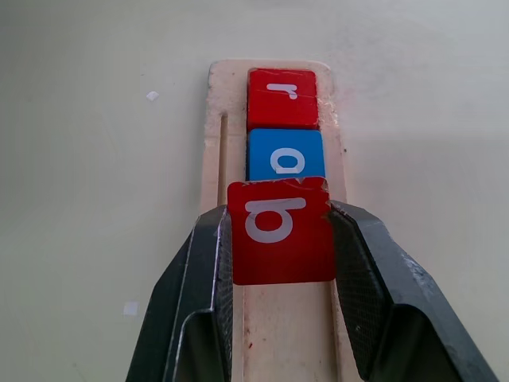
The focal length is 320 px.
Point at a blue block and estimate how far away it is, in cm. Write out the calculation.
Location: (281, 153)
Endpoints: (248, 154), (323, 154)
Span in the image = 323 − 248 = 75 px
Physical span ≈ 3.0 cm
Depth = focal length × physical span / span in the image = 320 × 3.0 / 75 = 12.8 cm
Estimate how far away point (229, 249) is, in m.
0.086
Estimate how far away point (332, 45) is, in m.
0.161
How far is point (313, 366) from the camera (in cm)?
10.4
